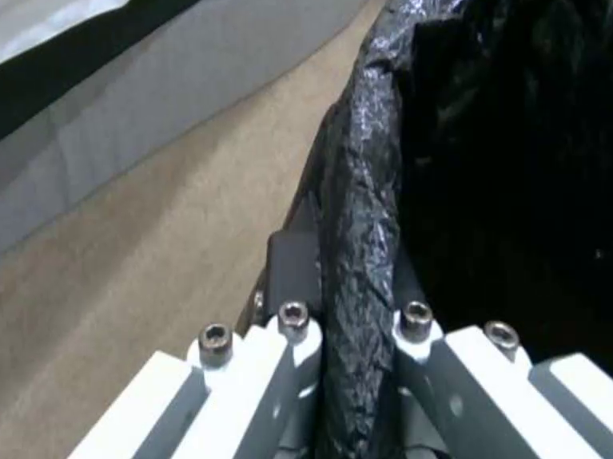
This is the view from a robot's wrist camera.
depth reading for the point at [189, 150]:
659 mm
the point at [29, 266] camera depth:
502 mm
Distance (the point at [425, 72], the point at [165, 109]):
529 mm
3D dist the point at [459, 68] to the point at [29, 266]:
553 mm
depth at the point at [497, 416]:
70 mm
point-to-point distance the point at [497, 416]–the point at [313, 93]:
774 mm
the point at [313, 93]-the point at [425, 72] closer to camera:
the point at [425, 72]
